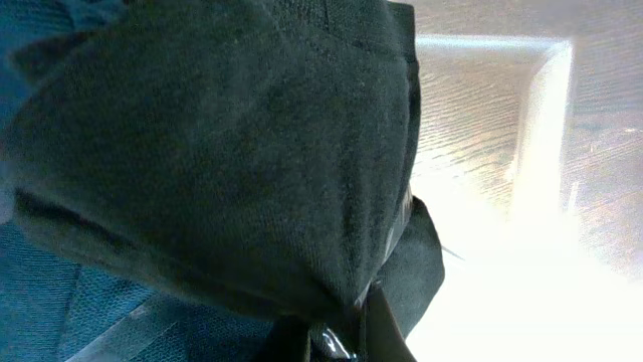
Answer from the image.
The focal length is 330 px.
> How much more distant than point (533,119) is point (435,316)? Use a full sentence.
The extra depth of point (435,316) over point (533,119) is 3.6 centimetres.
> Please tell me the depth of point (92,345) as seen from the camera. Use a full sentence.
By my estimate, point (92,345) is 10.4 centimetres from the camera.
> Find the depth of point (465,95). Use a full sentence.
The camera is separated from point (465,95) by 20.5 centimetres.
